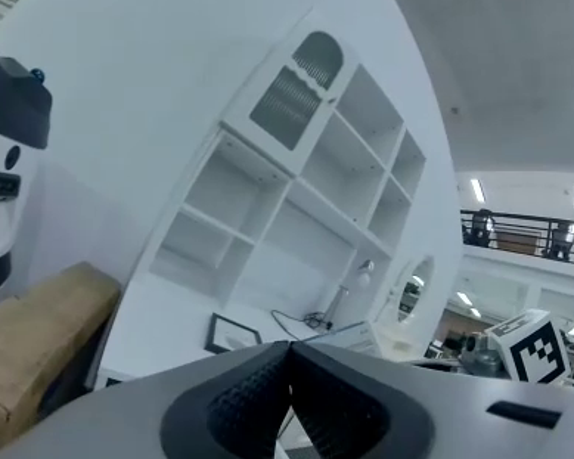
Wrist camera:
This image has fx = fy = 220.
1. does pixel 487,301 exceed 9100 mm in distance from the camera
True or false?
False
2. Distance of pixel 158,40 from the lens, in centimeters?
64.7 cm or so.
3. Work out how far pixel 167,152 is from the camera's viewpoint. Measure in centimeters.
It's 74.1 cm away.
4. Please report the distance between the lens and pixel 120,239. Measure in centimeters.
Looks like 68.7 cm.
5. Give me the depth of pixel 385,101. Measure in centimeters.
Its depth is about 94.9 cm.
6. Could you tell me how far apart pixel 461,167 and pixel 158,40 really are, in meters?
Estimated: 6.710 m.
